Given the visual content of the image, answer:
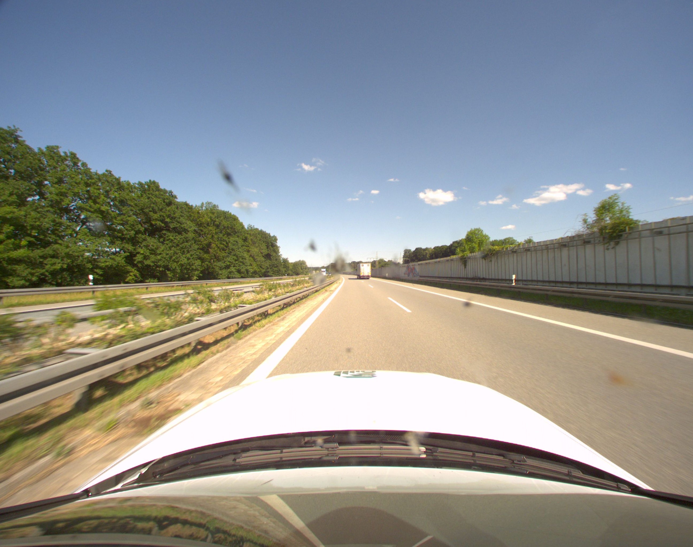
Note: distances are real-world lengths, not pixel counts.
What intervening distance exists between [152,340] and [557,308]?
12.2 meters

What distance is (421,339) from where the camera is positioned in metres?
5.79

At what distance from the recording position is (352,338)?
6.02 metres

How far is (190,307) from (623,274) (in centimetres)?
1511

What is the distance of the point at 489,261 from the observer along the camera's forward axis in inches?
802

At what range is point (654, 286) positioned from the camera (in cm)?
928

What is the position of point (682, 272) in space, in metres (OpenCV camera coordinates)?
(10.85, 0.01, 8.50)

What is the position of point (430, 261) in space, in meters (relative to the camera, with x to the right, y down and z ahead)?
(10.88, -1.39, 35.53)

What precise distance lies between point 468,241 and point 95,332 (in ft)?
102

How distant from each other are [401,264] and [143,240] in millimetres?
47958

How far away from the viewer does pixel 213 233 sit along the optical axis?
6444cm

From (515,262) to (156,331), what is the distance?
1927cm

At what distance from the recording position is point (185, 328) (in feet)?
13.0

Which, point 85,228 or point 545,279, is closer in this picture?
point 545,279

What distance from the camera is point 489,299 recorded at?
44.7ft

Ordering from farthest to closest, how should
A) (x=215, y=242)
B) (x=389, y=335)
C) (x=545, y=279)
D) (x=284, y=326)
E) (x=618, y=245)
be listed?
(x=215, y=242), (x=545, y=279), (x=618, y=245), (x=284, y=326), (x=389, y=335)

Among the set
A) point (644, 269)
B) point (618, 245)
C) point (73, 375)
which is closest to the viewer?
point (73, 375)

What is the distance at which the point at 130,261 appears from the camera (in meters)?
46.9

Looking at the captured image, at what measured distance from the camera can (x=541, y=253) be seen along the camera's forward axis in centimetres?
1487

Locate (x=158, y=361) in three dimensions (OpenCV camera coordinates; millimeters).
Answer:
(-3081, 1411, 4154)

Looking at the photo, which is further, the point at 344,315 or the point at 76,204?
the point at 76,204

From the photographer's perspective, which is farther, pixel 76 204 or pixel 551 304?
pixel 76 204

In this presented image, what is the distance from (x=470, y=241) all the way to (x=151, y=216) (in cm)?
5316
